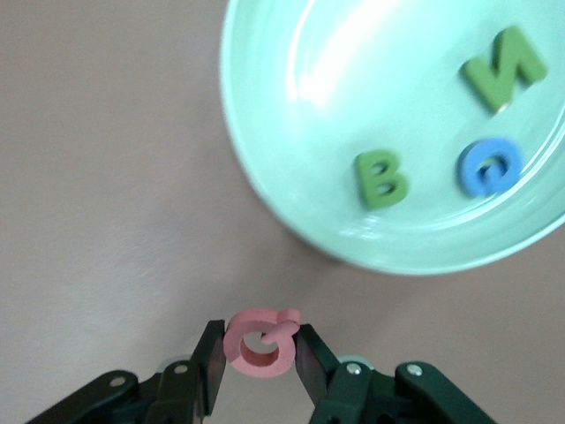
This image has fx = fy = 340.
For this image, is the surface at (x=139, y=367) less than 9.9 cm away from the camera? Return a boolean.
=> false
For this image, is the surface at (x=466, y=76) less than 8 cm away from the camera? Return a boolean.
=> false
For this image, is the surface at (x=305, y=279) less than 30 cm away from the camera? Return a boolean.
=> true
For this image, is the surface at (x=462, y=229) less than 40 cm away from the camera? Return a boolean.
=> true
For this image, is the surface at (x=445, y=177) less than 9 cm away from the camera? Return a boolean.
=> false
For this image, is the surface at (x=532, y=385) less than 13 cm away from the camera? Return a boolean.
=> false
